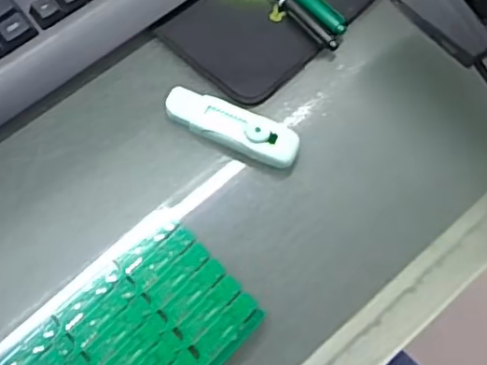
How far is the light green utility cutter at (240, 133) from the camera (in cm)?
39.7
